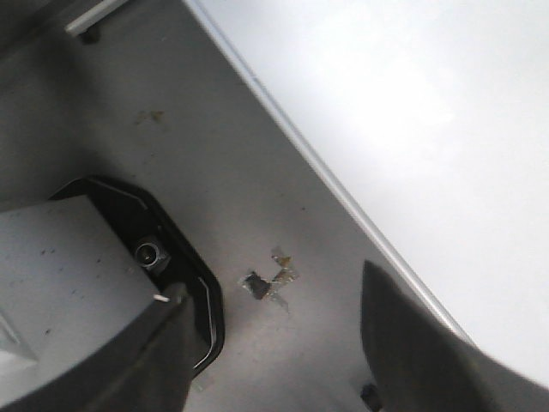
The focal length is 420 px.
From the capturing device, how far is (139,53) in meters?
1.142

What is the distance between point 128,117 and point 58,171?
22.3 cm

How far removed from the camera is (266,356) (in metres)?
1.049

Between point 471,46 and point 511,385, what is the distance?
0.941ft

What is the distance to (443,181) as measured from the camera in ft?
1.192

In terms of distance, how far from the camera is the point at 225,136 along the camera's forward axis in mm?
1119

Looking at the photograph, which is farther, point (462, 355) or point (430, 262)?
point (430, 262)

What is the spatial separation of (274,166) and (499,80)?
83.2cm

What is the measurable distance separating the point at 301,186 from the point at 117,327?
1.899 ft

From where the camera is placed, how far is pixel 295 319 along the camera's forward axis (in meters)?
1.063

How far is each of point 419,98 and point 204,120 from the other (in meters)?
0.847

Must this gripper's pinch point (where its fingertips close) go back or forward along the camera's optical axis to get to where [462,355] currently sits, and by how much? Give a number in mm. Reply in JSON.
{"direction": "back", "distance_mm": 43}

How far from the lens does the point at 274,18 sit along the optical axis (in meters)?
0.403

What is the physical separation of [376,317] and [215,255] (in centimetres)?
99.9

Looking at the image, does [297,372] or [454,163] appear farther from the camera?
[297,372]

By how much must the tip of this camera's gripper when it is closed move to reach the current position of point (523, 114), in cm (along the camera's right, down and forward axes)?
(17.1, -8.8, 17.8)

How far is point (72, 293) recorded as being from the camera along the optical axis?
66.6 centimetres

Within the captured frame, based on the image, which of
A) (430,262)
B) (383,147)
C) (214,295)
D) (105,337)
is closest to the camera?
(383,147)

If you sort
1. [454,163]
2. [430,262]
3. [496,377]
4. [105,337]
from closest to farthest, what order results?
[496,377] < [454,163] < [430,262] < [105,337]

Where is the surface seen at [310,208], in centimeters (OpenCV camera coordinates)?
(9.9, 3.1, 109.9)

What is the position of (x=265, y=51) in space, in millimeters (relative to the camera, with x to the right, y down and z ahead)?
(-7, -147, 432)

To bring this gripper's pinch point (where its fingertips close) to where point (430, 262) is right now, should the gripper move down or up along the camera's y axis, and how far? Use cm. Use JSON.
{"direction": "down", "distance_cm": 3.3}

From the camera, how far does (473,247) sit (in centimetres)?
37.6

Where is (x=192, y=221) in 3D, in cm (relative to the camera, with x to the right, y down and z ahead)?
(-20.4, 6.6, 108.6)

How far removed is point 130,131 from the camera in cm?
111.5

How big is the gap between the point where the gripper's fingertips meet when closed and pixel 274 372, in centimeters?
101.1
